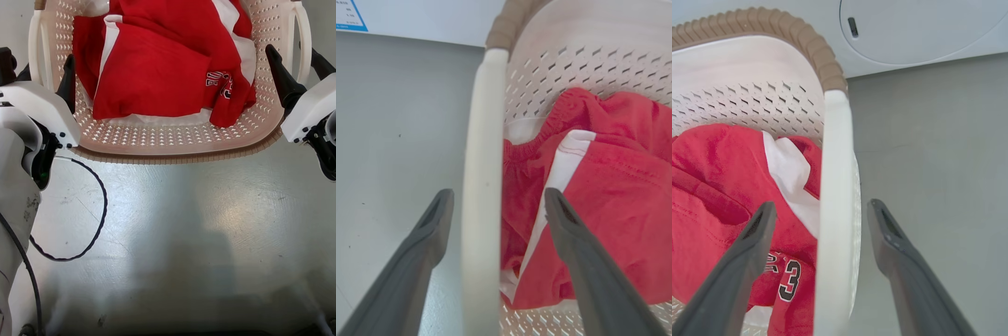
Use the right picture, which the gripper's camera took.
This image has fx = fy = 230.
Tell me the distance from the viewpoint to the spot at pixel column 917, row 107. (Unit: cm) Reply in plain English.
Relative to the camera, the spot at pixel column 917, row 107 sits at a depth of 24.8 centimeters.

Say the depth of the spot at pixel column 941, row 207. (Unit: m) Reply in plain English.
Relative to the camera, the spot at pixel column 941, row 207 sits at a depth of 0.219 meters.

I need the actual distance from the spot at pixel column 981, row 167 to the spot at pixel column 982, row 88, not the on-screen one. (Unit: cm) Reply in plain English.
The spot at pixel column 981, row 167 and the spot at pixel column 982, row 88 are 7.7 centimeters apart.

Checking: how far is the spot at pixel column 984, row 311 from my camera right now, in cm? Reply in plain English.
From the viewpoint of this photo, the spot at pixel column 984, row 311 is 18.5 centimeters away.

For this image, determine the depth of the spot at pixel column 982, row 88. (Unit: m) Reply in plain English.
The depth of the spot at pixel column 982, row 88 is 0.233 meters.

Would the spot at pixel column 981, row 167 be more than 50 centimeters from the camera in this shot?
No.

